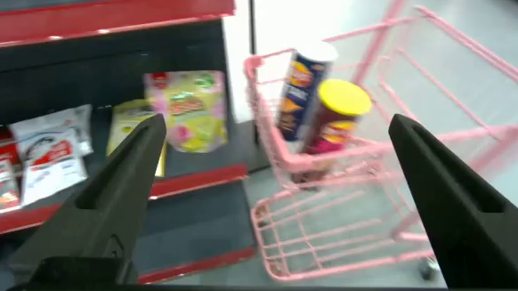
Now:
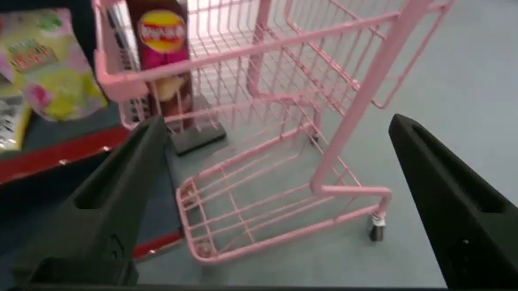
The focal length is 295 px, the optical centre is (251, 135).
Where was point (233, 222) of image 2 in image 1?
[302, 247]
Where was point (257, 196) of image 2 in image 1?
[322, 224]
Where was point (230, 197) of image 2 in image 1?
[300, 223]
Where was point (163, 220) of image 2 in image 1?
[242, 237]
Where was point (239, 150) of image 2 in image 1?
hidden
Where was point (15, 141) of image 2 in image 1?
[160, 169]
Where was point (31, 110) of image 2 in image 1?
[167, 143]
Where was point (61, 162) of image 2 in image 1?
[191, 189]
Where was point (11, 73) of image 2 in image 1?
[166, 115]
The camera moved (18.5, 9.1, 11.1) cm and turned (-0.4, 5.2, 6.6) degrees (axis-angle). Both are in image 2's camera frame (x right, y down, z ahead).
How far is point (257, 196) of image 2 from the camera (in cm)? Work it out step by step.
Match in image 1: (322, 224)
Lens distortion: small
Corrected for the turn = (322, 224) rotated by (0.4, -5.2, -6.6) degrees = (304, 213)
Parallax in x = 304 - 257 = 47 px
Pixels from centre = 304 - 251 = 53 px
Depth = (focal length * move right - pixels from centre * move ahead) / parallax = (295 * 18.5 - 53 * 11.1) / 47 = (5457.5 - 588.3) / 47 = 4869.2 / 47 = 103.6 cm
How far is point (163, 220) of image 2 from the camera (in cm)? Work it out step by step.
Match in image 1: (242, 237)
Lens distortion: small
Corrected for the turn = (242, 237) rotated by (0.4, -5.2, -6.6) degrees = (227, 237)
Parallax in x = 227 - 163 = 64 px
Pixels from centre = 227 - 251 = -24 px
Depth = (focal length * move right - pixels from centre * move ahead) / parallax = (295 * 18.5 - (-24) * 11.1) / 64 = (5457.5 - (-266.4)) / 64 = 5723.9 / 64 = 89.4 cm
